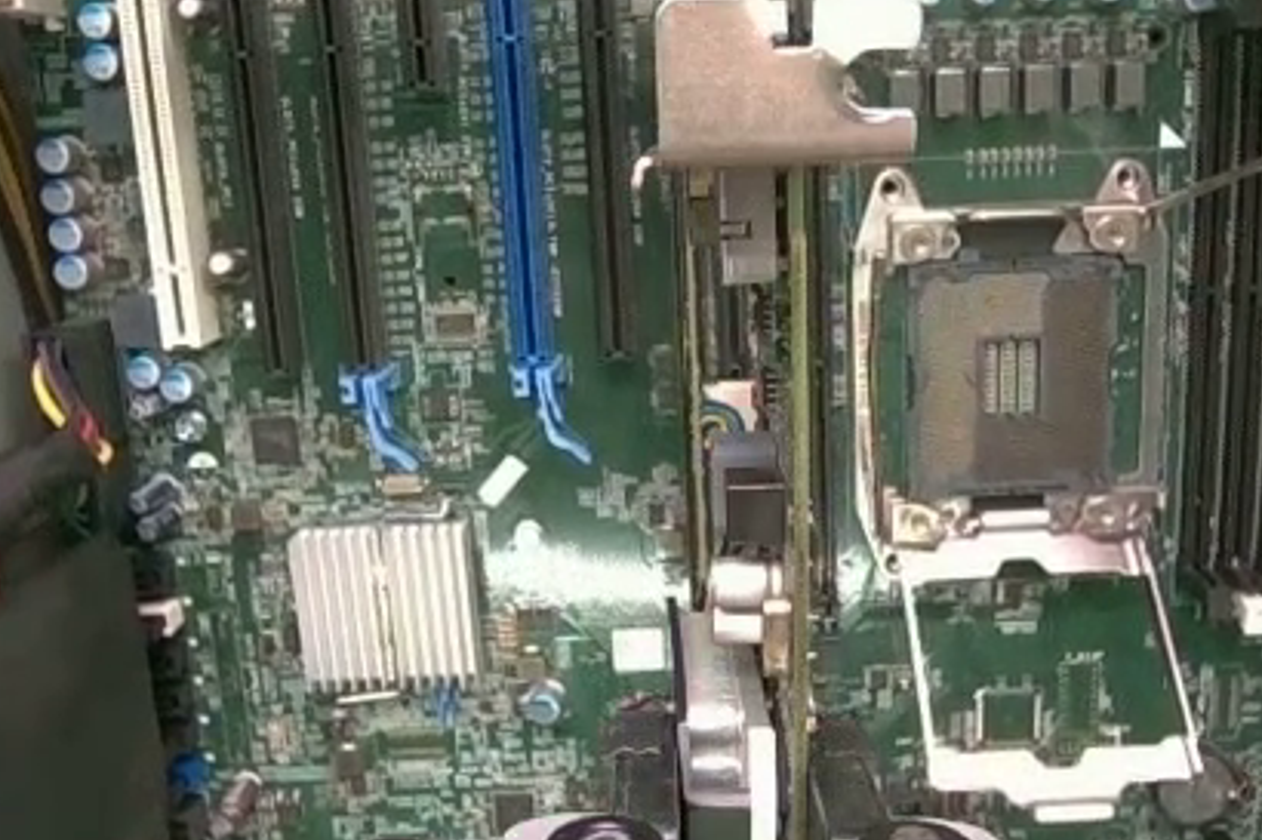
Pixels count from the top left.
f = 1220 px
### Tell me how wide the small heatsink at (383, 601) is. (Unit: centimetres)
5

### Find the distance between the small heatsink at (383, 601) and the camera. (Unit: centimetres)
30

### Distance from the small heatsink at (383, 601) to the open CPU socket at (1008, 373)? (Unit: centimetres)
17

